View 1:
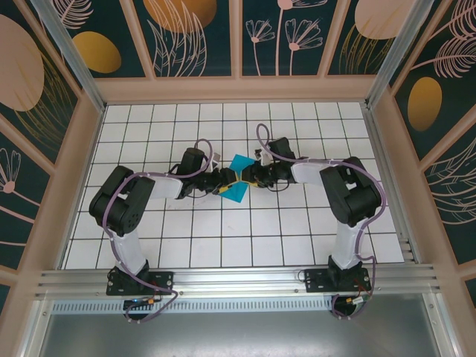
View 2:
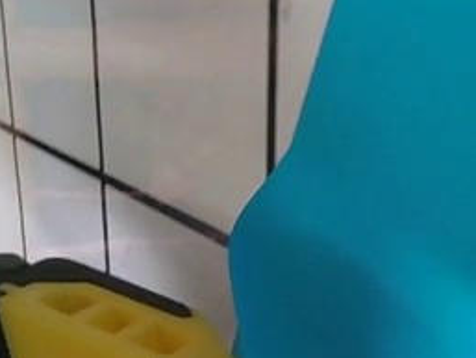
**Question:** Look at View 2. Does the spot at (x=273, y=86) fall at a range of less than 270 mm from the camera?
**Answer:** Yes

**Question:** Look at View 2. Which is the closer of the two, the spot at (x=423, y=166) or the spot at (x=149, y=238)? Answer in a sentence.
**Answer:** Comparing how far the spot at (x=423, y=166) and the spot at (x=149, y=238) are from the camera, the nearer is the spot at (x=423, y=166).

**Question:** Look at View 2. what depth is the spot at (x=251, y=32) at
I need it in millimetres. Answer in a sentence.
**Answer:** The distance between the lens and the spot at (x=251, y=32) is 164 mm.

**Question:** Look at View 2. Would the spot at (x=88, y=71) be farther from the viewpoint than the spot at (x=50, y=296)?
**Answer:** Yes

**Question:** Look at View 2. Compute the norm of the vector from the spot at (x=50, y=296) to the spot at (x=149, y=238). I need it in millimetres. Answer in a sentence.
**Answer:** The segment joining the spot at (x=50, y=296) and the spot at (x=149, y=238) has a length of 67 mm.

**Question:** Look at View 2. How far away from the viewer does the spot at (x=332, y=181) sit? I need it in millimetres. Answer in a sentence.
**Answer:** The spot at (x=332, y=181) has a depth from the camera of 144 mm.

